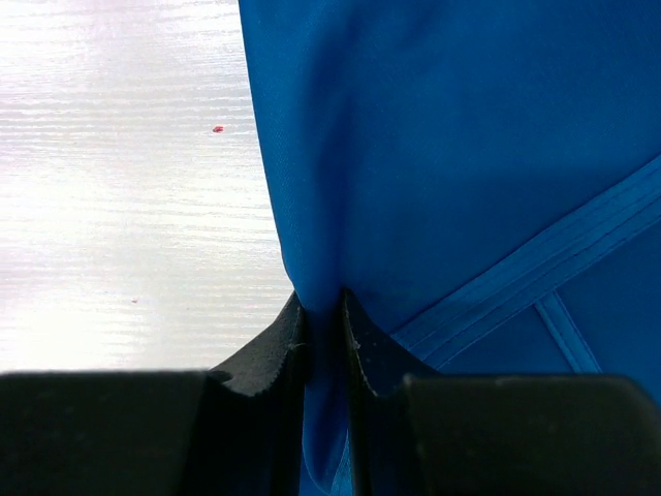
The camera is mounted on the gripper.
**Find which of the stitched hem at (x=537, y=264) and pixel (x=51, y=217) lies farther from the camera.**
pixel (x=51, y=217)

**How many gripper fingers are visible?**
There are two gripper fingers.

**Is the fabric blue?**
Yes, it's blue.

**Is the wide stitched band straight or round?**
Straight

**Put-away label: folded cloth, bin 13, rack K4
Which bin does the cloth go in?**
Bin 13

